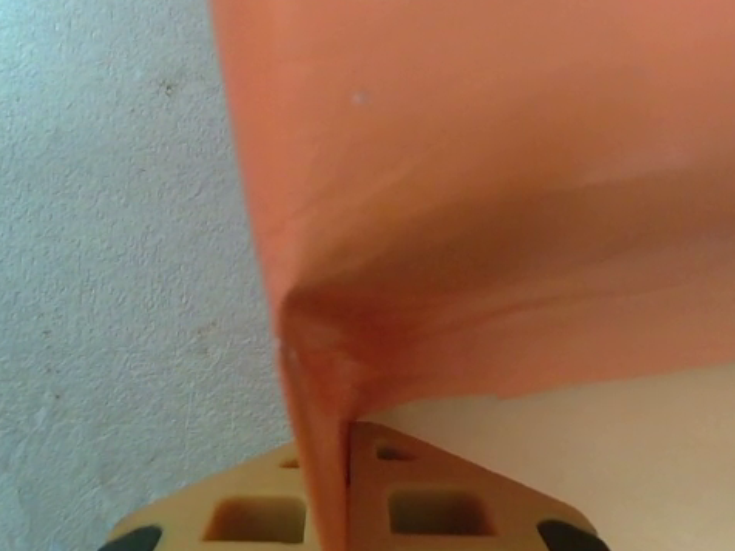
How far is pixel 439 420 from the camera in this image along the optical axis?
10.3 centimetres

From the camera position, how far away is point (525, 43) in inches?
4.44

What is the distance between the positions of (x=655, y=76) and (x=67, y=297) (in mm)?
114

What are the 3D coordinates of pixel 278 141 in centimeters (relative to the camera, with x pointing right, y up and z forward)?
(-1.6, 2.4, 10.8)

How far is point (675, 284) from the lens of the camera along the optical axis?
4.15 inches

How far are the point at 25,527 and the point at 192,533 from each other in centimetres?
5.1

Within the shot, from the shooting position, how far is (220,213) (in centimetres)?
10.5

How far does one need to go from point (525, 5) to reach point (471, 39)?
0.52 inches

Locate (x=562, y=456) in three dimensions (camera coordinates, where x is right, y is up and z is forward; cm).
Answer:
(3.2, -2.9, 10.1)

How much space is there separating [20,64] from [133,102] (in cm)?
2.4

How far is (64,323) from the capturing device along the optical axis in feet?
0.33

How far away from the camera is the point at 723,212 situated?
107mm

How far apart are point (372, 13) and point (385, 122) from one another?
2.3 cm

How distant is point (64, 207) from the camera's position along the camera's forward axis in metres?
0.10

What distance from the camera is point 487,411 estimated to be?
103 millimetres

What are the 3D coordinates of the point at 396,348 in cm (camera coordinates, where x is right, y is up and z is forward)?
(0.5, -1.2, 10.4)

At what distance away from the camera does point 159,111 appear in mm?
107

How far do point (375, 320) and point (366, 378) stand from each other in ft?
0.03
